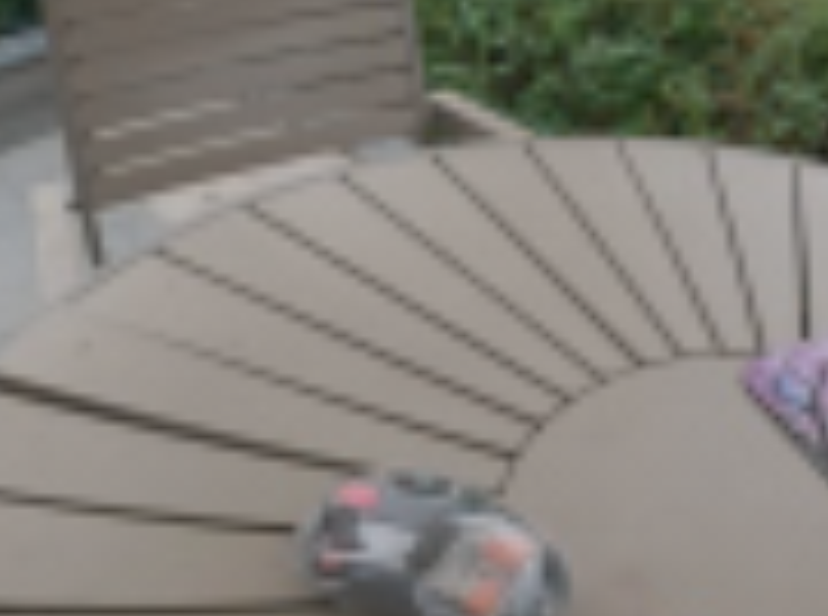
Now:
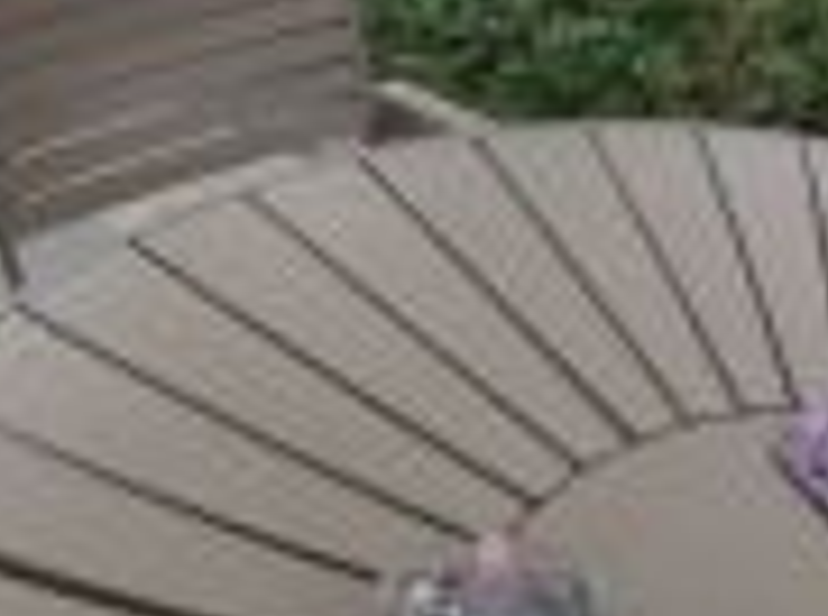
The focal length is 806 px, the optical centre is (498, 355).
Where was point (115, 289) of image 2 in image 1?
[241, 240]
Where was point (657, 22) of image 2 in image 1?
[687, 49]
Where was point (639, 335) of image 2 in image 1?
[648, 296]
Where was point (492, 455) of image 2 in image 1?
[539, 368]
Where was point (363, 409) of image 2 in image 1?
[443, 333]
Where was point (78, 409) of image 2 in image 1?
[219, 324]
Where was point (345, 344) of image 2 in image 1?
[428, 290]
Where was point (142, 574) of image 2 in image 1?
[282, 433]
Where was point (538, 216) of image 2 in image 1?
[575, 207]
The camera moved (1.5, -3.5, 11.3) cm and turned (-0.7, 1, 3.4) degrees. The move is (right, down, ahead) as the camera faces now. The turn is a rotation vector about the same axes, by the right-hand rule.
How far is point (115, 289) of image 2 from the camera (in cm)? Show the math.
Same point in image 1: (241, 240)
Lens distortion: too large to triangulate
Depth ~ 37.2 cm
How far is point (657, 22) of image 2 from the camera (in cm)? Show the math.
Same point in image 1: (687, 49)
Lens distortion: too large to triangulate
Depth ~ 190.6 cm
